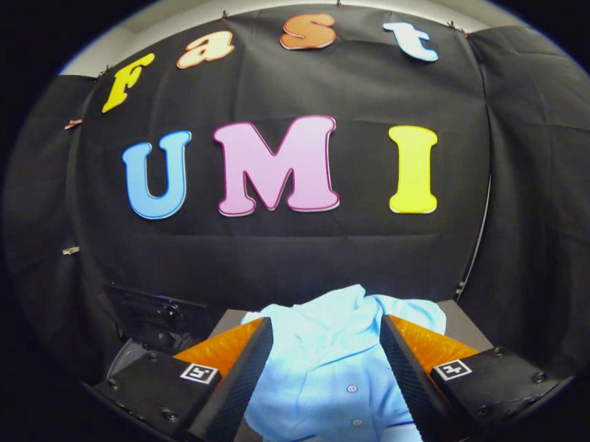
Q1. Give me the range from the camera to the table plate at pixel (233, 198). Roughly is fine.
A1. I can't see the table plate here.

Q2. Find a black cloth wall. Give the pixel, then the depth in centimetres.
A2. (308, 259), 64 centimeters

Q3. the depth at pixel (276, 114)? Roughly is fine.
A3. 57 centimeters from the camera.

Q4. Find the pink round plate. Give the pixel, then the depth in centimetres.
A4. I don't see the pink round plate anywhere in the frame.

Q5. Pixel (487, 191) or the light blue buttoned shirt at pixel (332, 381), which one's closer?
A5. Looks like the light blue buttoned shirt at pixel (332, 381).

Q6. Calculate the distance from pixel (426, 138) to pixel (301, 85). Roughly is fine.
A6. Straight line: 41 centimeters.

